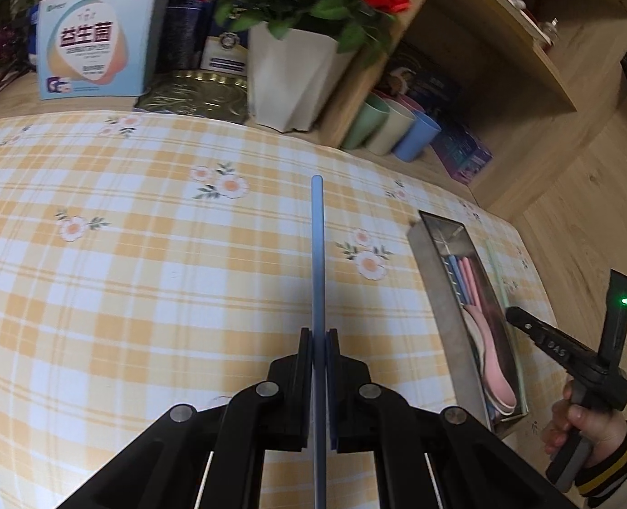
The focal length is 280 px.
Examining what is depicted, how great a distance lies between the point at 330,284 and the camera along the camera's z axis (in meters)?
0.264

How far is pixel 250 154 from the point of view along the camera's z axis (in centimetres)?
33.4

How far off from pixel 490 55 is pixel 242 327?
90.2 centimetres

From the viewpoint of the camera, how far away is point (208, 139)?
324 mm

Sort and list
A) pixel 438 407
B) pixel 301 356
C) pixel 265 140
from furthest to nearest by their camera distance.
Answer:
pixel 265 140
pixel 438 407
pixel 301 356

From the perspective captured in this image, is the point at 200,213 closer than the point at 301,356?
No

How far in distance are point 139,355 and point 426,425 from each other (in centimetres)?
18.9

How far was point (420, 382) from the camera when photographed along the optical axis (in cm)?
23.6

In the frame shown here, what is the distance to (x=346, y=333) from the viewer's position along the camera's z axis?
24.0 centimetres

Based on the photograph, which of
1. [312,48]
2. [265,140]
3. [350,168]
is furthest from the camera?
[350,168]

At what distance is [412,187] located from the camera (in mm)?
448

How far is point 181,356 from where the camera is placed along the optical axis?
0.177 m

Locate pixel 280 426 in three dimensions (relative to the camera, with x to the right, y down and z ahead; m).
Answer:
(-0.009, 0.047, 0.066)

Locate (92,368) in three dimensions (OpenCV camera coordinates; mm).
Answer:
(-160, 80, 141)

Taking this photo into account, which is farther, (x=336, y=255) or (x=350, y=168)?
(x=350, y=168)

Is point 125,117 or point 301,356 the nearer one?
point 301,356

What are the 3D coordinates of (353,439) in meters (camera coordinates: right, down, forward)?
(0.011, 0.051, 0.064)

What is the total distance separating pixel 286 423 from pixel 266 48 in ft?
1.346

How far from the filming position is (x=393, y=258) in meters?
0.321

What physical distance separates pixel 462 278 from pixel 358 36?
33.4 cm

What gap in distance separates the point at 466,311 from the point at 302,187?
9.96 inches

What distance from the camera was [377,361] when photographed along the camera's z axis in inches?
9.22

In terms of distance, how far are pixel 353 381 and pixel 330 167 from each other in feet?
1.107
